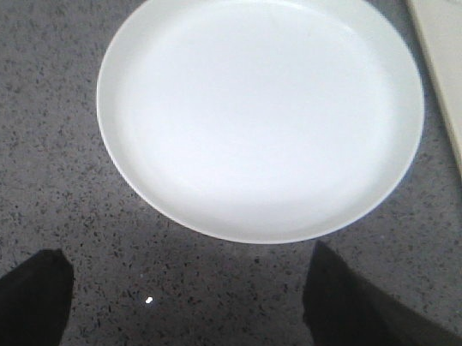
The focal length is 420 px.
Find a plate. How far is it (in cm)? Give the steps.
Position in the image: (262, 120)
Endpoints: (99, 121), (423, 121)
Apparent size = 423 - 99 = 324 px
Physical size ~ 18.0 cm
Depth = focal length * physical size / apparent size = 420 * 18.0 / 324 = 23.3 cm
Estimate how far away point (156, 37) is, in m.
0.276
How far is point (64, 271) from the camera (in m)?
0.102
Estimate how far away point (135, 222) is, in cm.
23.9
